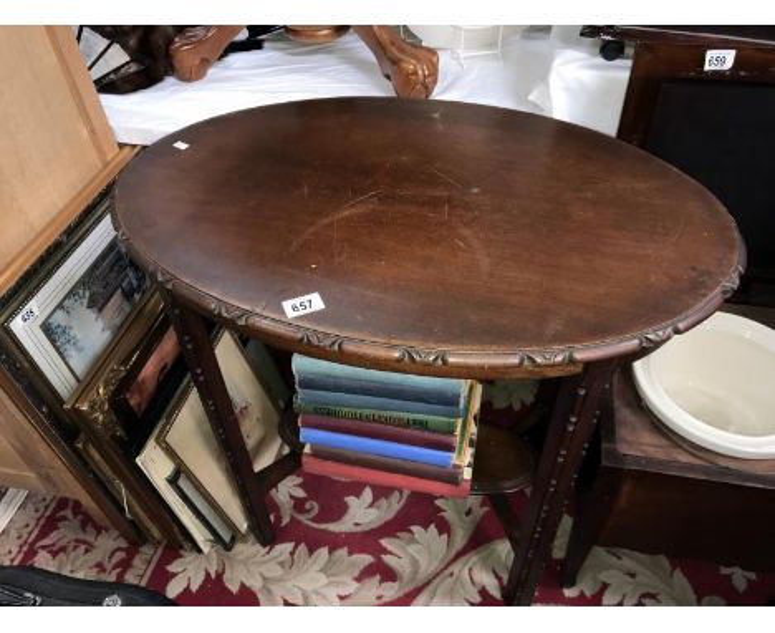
- Pick the larger object: the red book seen at (383, 478) or the polished table top seen at (428, 232).
- The polished table top.
- How far away from the viewer does the red book seen at (383, 478) sit? A rough figure will do.
- About 1190 millimetres.
- Please report the distance between the lens and the polished table top seen at (428, 232). A rough figure will do.
- About 918 millimetres.
- length the blue book seen at (378, 381) please
A rough figure will do.
- About 203 millimetres.
- what length is the green book seen at (383, 416)
A rough figure will do.
- About 204 millimetres.
- For this image, determine the depth of the blue book seen at (378, 381). A rough figure will do.
- About 1042 millimetres.
